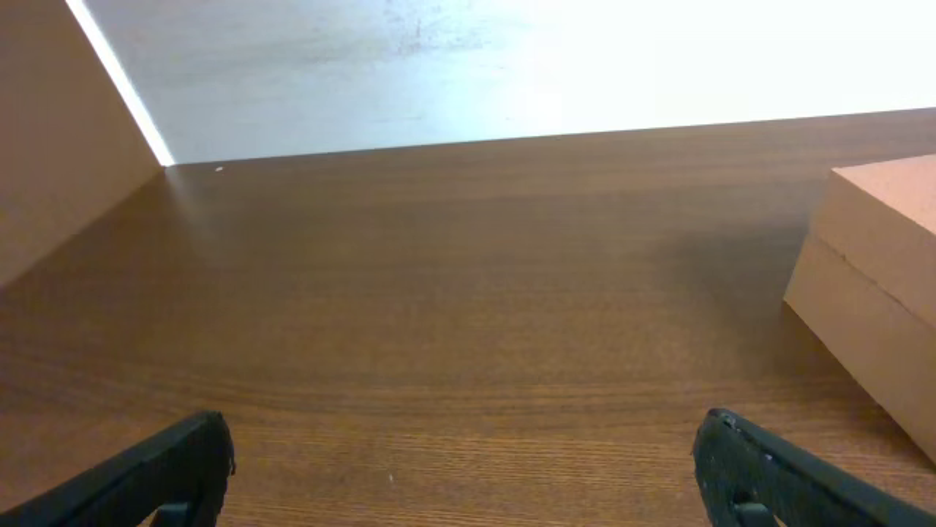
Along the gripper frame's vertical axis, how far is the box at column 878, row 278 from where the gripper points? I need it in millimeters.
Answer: down 39
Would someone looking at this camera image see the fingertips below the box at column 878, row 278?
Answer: yes
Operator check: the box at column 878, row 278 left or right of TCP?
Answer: right
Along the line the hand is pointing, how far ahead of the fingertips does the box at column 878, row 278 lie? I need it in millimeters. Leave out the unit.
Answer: 141
